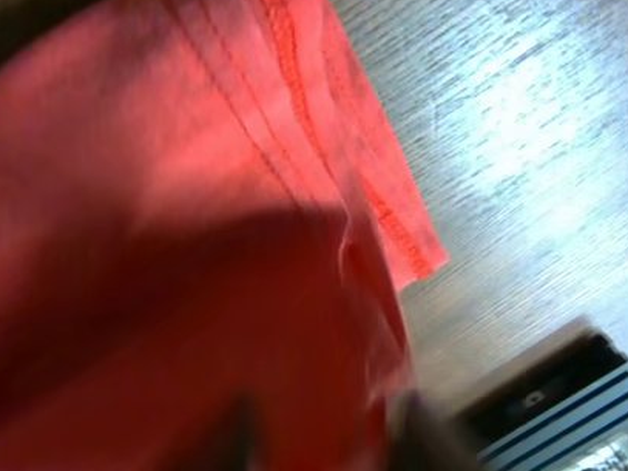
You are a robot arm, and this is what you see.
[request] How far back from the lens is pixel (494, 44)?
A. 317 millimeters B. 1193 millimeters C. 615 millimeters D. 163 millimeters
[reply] D
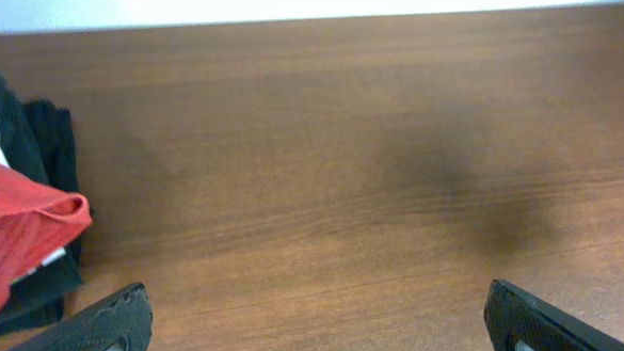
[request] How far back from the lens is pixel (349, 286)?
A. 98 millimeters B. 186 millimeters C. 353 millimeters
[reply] C
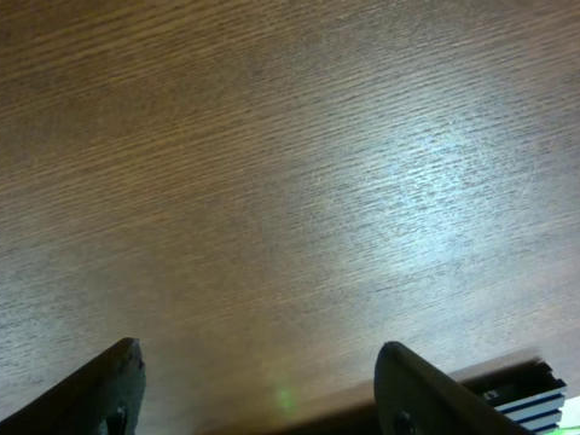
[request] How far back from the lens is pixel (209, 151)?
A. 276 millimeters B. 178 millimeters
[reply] B
